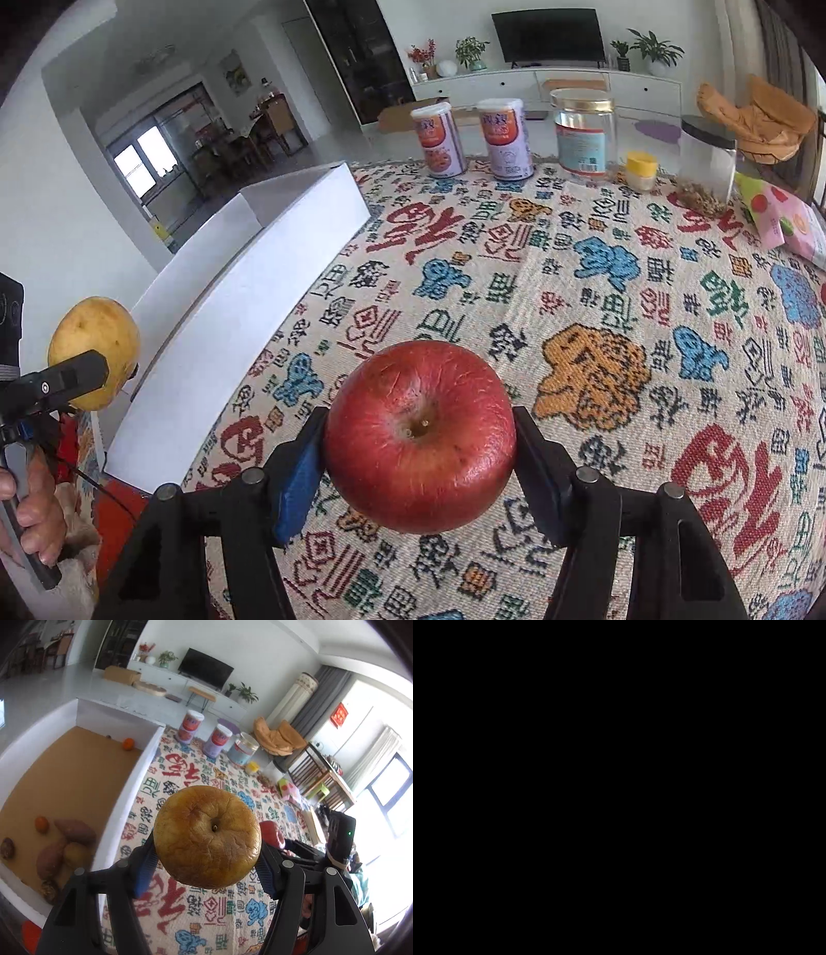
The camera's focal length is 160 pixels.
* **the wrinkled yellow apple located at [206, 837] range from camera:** 7.4 cm
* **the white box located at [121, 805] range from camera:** 20.1 cm
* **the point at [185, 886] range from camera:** 25.9 cm
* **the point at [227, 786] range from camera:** 52.1 cm
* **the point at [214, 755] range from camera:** 57.6 cm
